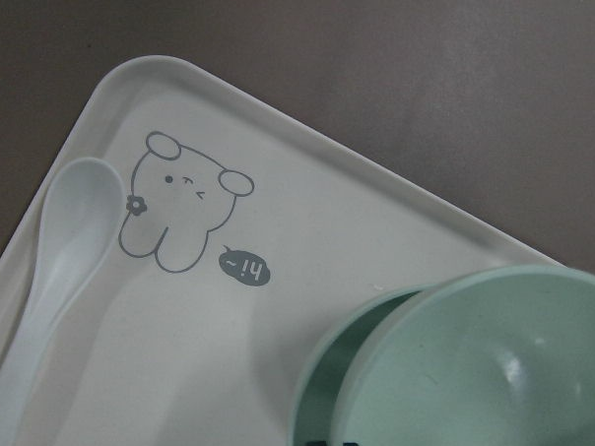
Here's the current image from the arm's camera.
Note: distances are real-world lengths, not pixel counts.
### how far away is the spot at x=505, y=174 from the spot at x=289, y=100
13.6 centimeters.

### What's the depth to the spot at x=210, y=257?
23.8 centimeters.

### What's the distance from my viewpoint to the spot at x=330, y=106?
25.4 centimeters.

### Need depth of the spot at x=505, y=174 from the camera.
27.2 centimeters.

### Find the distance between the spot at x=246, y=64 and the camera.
24.7 centimeters.

